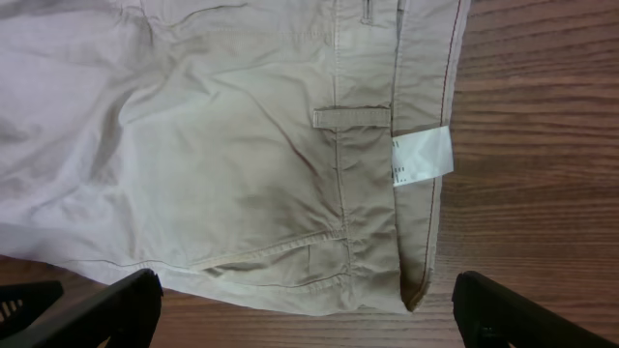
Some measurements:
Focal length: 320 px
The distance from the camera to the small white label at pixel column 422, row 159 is 23 cm.
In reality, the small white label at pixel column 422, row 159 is 4 cm wide.
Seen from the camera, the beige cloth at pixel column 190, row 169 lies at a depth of 28 cm.
